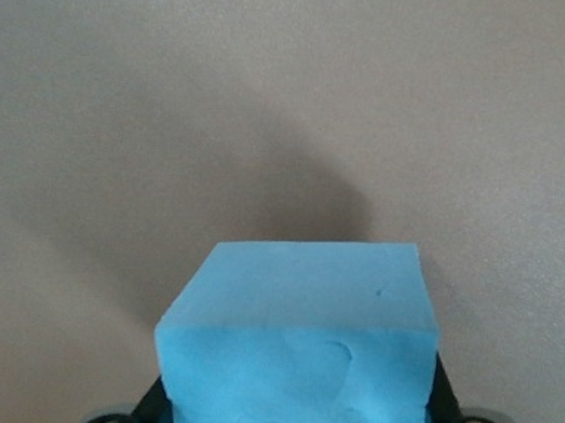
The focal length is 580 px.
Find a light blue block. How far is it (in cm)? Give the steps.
Location: (298, 346)
Edges: (164, 385), (431, 385)
Size in the image = 431 - 164 = 267 px
Physical size ~ 5.8 cm
Depth = focal length * physical size / size in the image = 580 * 5.8 / 267 = 12.6 cm
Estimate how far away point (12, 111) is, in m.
0.196
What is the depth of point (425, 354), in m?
0.122
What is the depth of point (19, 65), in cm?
19.4
